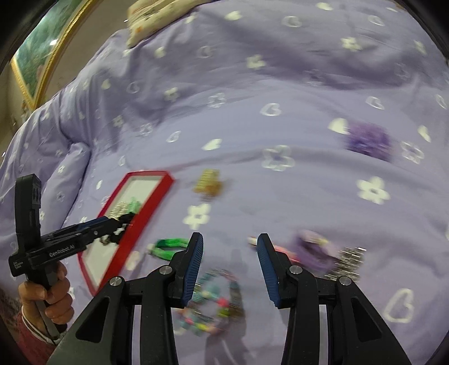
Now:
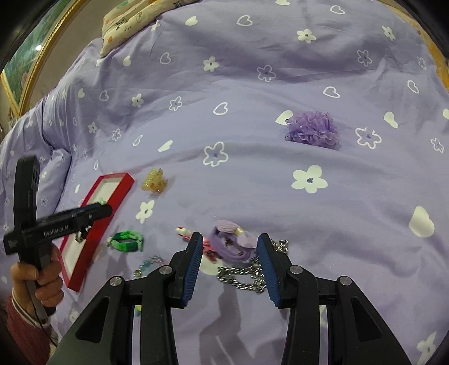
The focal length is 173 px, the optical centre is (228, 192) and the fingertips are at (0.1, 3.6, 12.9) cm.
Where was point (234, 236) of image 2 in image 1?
[318, 246]
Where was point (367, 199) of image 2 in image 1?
[422, 212]
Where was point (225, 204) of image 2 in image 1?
[299, 212]
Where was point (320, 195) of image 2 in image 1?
[387, 206]
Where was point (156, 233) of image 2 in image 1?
[218, 242]
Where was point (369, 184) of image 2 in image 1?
[422, 198]
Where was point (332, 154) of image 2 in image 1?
[390, 167]
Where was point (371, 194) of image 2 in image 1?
[425, 208]
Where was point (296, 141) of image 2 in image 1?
[358, 152]
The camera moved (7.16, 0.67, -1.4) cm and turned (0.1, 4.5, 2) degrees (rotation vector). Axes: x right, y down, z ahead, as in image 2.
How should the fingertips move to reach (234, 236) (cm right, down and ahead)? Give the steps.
In image 1: (318, 246)
Lens distortion: too large to triangulate
Depth by eye ≈ 16.4 cm
Right of the camera = (x - centre x) × depth / focal length = (234 - 228) × 16.4 / 173 = 0.6 cm
Down from the camera = (y - centre y) × depth / focal length = (236 - 192) × 16.4 / 173 = 4.2 cm
Offset = (right, down, depth) - fingertips = (0.6, 4.2, 16.4) - (0.1, 3.6, 12.9) = (0.5, 0.6, 3.5) cm
Would closing now pinch that exact spot? no
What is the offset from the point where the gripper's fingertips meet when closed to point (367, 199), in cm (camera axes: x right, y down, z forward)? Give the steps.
In image 1: (422, 212)
Lens distortion: too large to triangulate
Depth by eye ≈ 13.5 cm
Right of the camera ≈ 14.3 cm
Down from the camera ≈ 0.7 cm
Offset = (right, down, depth) - fingertips = (14.3, 0.7, 13.5) - (0.1, 3.6, 12.9) = (14.2, -2.9, 0.6) cm
Would closing now pinch that exact spot? no
